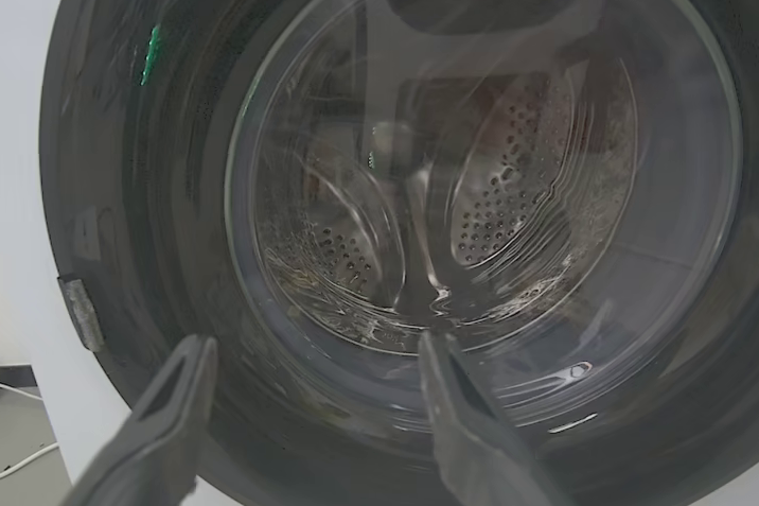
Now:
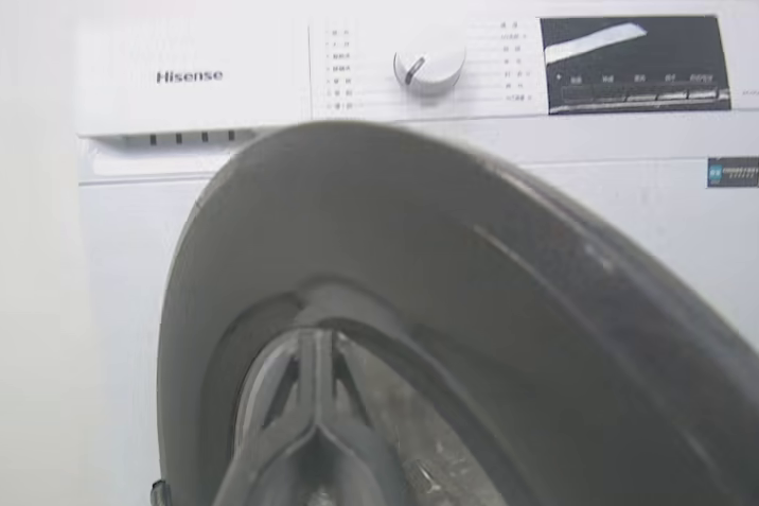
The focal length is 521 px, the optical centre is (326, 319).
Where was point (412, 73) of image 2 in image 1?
out of view
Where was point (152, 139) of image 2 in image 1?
out of view
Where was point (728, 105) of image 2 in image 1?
out of view
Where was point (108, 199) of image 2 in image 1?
out of view
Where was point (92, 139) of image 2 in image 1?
out of view
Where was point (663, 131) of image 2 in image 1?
out of view
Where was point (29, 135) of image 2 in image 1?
out of view
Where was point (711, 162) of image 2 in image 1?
out of view
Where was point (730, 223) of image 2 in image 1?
out of view
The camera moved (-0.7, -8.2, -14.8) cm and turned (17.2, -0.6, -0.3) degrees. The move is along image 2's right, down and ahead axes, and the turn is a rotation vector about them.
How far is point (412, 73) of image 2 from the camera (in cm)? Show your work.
Same point in image 1: out of view, so can't triangulate
Estimated depth ≈ 41.6 cm
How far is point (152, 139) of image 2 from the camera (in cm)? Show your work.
Same point in image 1: out of view, so can't triangulate
Estimated depth ≈ 43.7 cm
